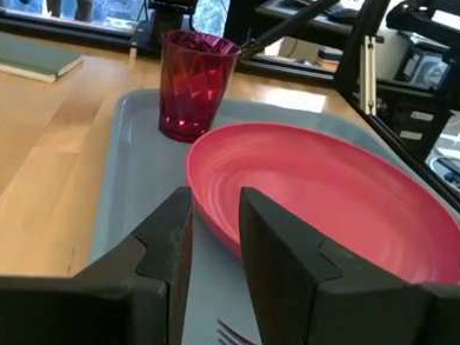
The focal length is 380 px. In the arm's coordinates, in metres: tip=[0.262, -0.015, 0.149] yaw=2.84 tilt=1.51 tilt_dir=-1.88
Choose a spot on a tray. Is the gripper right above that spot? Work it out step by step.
Tray: pixel (145, 172)
Going straight down, the gripper lands: below the picture
Error right in the picture ≈ -0.020 m
Error up in the picture ≈ 0.262 m
Picture right, in the arm's axes = (cos(yaw), sin(yaw)) = (cos(2.84), sin(2.84)) = (-0.955, 0.297)
Picture up, in the arm's axes = (-sin(yaw), cos(yaw)) = (-0.297, -0.955)
Move = error right × picture right + error up × picture up = -0.020 × (-0.955, 0.297) + 0.262 × (-0.297, -0.955) = (-0.059, -0.256) m
Goal = tip + move = (0.262, -0.015) + (-0.059, -0.256) = (0.203, -0.271) m
Length of the move = √((-0.059)² + (-0.256)²) = 0.263 m
Lined up (within 0.02 m)? 0.263 ≥ 0.02, so no
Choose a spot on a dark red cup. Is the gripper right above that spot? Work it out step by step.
Dark red cup: pixel (200, 55)
Going straight down, the gripper lands: below the picture
Error right in the picture ≈ 0.016 m
Error up in the picture ≈ 0.309 m
Picture right, in the arm's axes = (cos(yaw), sin(yaw)) = (cos(2.84), sin(2.84)) = (-0.955, 0.297)
Picture up, in the arm's axes = (-sin(yaw), cos(yaw)) = (-0.297, -0.955)
Move = error right × picture right + error up × picture up = 0.016 × (-0.955, 0.297) + 0.309 × (-0.297, -0.955) = (-0.107, -0.290) m
Goal = tip + move = (0.262, -0.015) + (-0.107, -0.290) = (0.155, -0.305) m
Length of the move = √((-0.107)² + (-0.290)²) = 0.309 m
Lined up (within 0.02 m)? 0.309 ≥ 0.02, so no
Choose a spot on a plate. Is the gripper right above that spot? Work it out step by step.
Plate: pixel (333, 184)
Going straight down, the gripper lands: below the picture
Error right in the picture ≈ 0.195 m
Error up in the picture ≈ 0.286 m
Picture right, in the arm's axes = (cos(yaw), sin(yaw)) = (cos(2.84), sin(2.84)) = (-0.955, 0.297)
Picture up, in the arm's axes = (-sin(yaw), cos(yaw)) = (-0.297, -0.955)
Move = error right × picture right + error up × picture up = 0.195 × (-0.955, 0.297) + 0.286 × (-0.297, -0.955) = (-0.271, -0.215) m
Goal = tip + move = (0.262, -0.015) + (-0.271, -0.215) = (-0.009, -0.230) m
Length of the move = √((-0.271)² + (-0.215)²) = 0.346 m
Lined up (within 0.02 m)? 0.346 ≥ 0.02, so no
